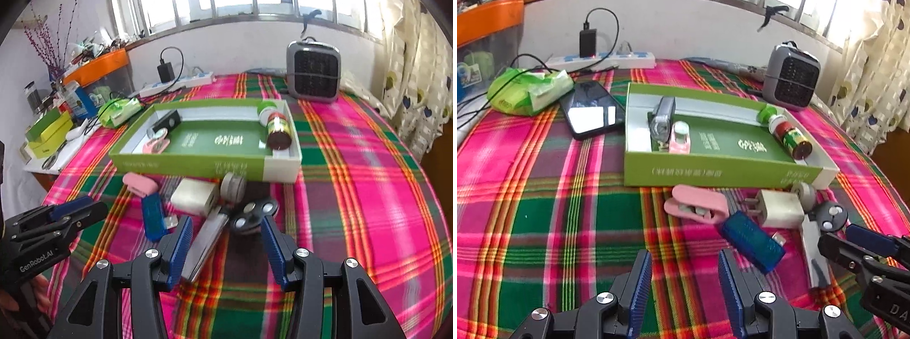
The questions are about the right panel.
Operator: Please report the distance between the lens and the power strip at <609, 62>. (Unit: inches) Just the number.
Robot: 15
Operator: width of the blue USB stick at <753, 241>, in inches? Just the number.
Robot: 1
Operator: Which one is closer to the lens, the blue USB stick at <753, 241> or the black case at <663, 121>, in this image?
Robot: blue USB stick
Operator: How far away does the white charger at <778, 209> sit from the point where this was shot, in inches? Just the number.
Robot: 7
